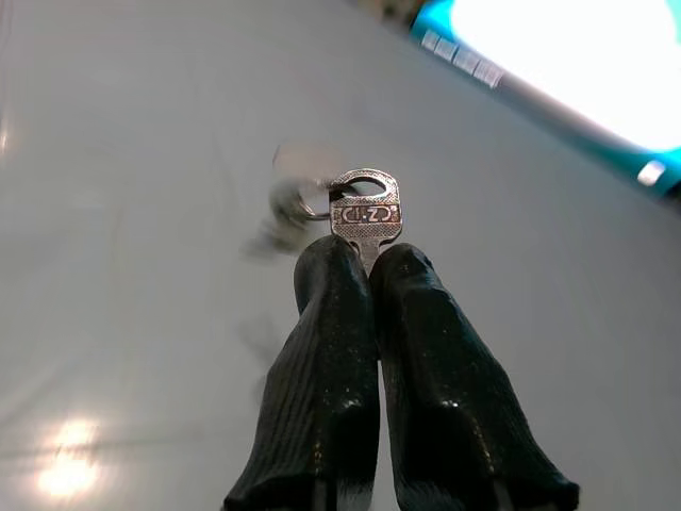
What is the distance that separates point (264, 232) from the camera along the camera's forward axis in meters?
0.199

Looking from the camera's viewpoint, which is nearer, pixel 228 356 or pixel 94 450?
pixel 94 450

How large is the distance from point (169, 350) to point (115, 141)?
0.369 feet

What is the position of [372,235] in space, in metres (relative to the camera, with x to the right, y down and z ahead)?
(0.009, -0.003, 0.108)

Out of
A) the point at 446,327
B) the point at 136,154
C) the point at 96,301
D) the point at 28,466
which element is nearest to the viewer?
the point at 446,327

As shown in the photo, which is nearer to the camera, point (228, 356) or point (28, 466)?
point (28, 466)

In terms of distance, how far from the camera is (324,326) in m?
0.066

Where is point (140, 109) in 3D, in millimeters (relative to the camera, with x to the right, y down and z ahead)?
(-102, -72, 225)

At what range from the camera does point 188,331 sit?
153mm

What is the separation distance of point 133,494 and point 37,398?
0.039m

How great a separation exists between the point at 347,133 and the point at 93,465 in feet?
0.756

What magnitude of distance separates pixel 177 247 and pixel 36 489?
9.0cm

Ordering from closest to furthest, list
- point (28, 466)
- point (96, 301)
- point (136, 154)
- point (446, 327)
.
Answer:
point (446, 327), point (28, 466), point (96, 301), point (136, 154)

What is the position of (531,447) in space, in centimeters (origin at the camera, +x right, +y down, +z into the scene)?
(2.7, 2.7, 5.9)

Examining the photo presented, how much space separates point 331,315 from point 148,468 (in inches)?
3.54

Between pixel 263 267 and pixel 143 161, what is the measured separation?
7.8 cm

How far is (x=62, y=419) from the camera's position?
122 millimetres

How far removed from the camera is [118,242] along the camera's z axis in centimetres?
16.7

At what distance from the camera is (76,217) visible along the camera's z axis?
0.167 meters

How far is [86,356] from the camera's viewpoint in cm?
13.5

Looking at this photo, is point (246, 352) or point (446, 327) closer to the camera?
point (446, 327)

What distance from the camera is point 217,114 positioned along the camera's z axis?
0.247 m

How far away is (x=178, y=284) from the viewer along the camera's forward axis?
0.164m
